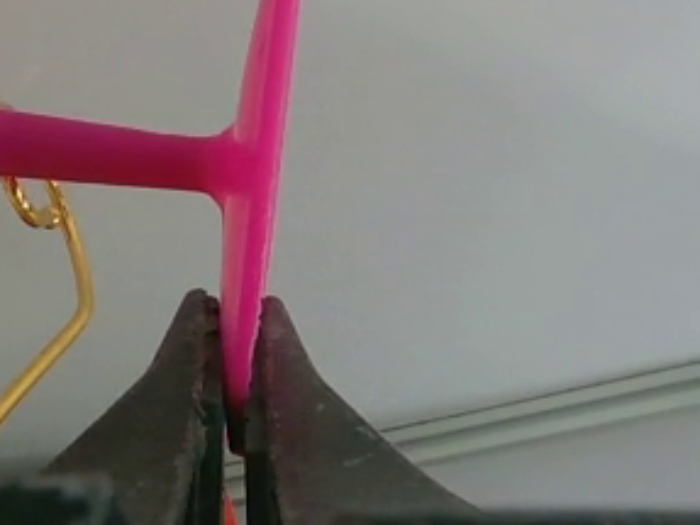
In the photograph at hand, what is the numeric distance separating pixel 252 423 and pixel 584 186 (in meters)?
0.391

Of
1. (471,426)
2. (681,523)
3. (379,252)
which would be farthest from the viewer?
(471,426)

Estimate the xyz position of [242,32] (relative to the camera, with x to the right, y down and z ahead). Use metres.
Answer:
(-0.035, -0.075, 0.308)

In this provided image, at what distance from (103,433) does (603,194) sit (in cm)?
41.4

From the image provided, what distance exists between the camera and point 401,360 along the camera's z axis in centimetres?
63.0

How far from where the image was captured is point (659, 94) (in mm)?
405

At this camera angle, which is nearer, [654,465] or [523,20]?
[523,20]

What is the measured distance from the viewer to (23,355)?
510 mm

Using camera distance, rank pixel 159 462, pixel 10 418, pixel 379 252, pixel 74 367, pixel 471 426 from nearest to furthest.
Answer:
pixel 159 462 < pixel 379 252 < pixel 74 367 < pixel 10 418 < pixel 471 426

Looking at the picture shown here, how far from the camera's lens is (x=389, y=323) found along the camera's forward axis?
0.568 meters

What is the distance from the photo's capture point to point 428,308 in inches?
21.99

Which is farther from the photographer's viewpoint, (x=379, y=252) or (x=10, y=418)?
(x=10, y=418)

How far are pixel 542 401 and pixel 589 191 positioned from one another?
325mm

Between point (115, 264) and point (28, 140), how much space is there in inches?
12.31

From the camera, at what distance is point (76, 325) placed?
47.4cm

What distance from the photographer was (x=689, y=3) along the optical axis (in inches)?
13.93

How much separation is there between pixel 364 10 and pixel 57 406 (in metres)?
0.373

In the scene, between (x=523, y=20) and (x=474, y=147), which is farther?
(x=474, y=147)

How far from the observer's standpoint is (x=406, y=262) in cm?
49.7

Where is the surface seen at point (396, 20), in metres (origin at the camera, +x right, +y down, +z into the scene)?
(0.015, -0.082, 0.323)

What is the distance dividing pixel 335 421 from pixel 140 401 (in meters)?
0.020

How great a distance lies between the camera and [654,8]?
352 millimetres

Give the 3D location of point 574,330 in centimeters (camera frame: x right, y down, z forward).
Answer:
(14.3, 4.3, 64.3)
